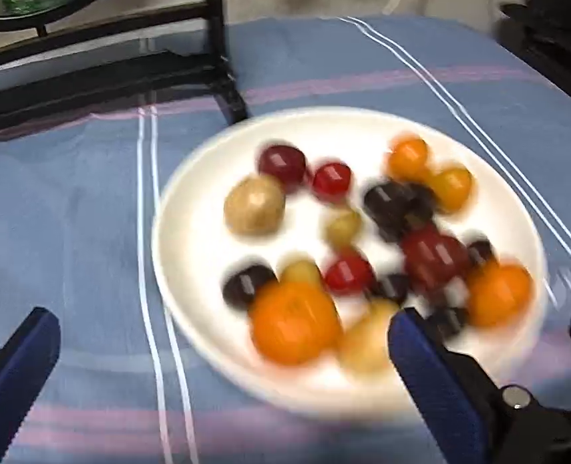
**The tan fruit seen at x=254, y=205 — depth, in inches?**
About 10.1 in.

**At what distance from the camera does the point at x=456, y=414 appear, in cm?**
About 7.8 cm.

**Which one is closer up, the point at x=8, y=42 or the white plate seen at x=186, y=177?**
The white plate seen at x=186, y=177.

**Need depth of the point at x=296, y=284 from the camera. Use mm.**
About 206 mm.

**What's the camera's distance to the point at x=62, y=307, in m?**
About 0.232 m.

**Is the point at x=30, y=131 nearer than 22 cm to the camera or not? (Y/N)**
N.

